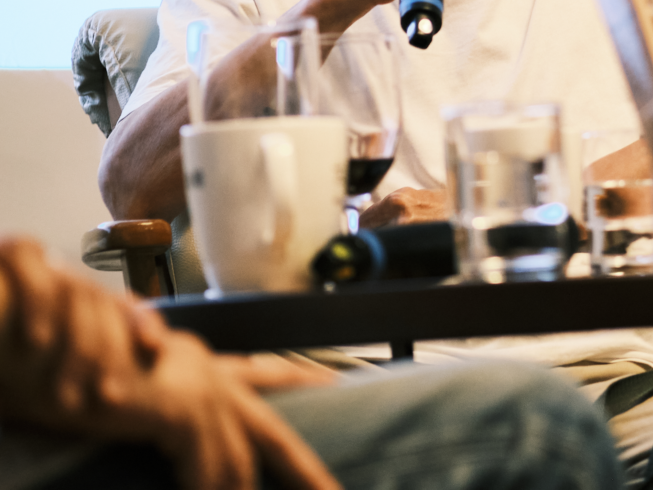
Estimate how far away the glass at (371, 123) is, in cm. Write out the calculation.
Endpoints: (356, 33), (356, 196)
True size: about 10.9 cm
Apparent size = 196 - 33 = 163 px
Focal length: about 3470 px
Depth = focal length * true size / apparent size = 3470 * 10.9 / 163 = 232.0 cm
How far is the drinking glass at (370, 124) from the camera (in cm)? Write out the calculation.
Endpoints: (359, 32), (359, 196)
True size: about 10.9 cm
Apparent size = 196 - 32 = 164 px
Depth = focal length * true size / apparent size = 3470 * 10.9 / 164 = 230.6 cm
